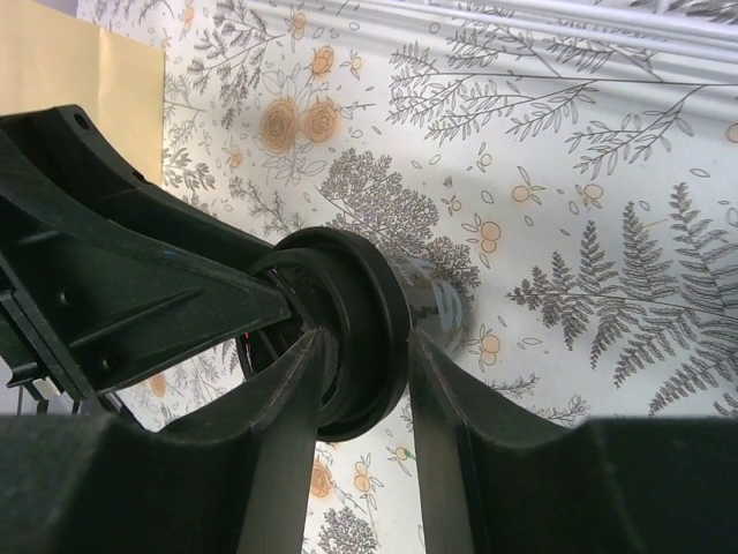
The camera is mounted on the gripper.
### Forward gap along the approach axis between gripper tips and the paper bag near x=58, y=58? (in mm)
roughly 272 millimetres

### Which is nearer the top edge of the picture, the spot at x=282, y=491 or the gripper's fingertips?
the gripper's fingertips

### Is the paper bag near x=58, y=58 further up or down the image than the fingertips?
up

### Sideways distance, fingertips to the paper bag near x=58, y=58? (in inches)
left by 9.5 inches

